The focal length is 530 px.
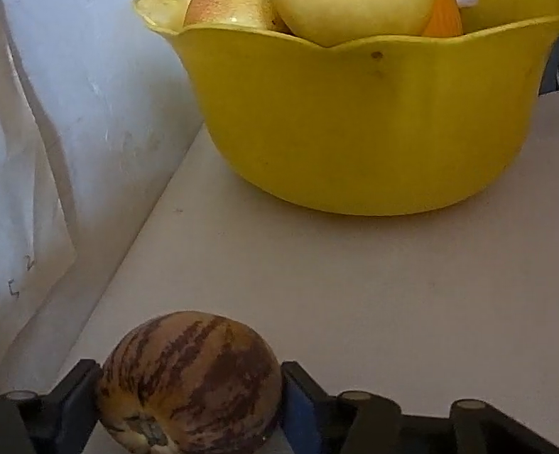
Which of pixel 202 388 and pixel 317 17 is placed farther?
pixel 317 17

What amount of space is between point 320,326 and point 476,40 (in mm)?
114

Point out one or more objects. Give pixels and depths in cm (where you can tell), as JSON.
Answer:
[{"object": "apple", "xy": [229, 6]}, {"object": "yellow bowl", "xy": [368, 123], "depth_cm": 18.7}, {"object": "brown-striped fruit", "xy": [192, 386], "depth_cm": 12.1}]

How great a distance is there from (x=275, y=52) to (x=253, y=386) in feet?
0.35

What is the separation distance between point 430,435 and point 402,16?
120 millimetres

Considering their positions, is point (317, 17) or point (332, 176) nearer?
point (317, 17)

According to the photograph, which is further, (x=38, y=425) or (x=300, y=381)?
(x=300, y=381)

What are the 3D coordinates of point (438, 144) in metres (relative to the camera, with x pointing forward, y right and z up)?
(0.195, 0.062, 0.031)

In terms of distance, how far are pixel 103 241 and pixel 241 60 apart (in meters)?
0.10

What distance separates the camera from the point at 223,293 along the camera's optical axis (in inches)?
8.26

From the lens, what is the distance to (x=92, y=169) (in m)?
0.21

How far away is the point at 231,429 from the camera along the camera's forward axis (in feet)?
0.40

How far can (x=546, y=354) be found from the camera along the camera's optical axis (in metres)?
0.17

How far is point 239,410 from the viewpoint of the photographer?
0.400 feet

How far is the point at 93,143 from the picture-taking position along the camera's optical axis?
20.8 centimetres

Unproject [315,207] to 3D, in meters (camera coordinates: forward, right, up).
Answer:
(0.231, 0.016, 0.008)

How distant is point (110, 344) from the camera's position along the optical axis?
0.609 ft

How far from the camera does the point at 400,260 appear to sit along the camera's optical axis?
219mm
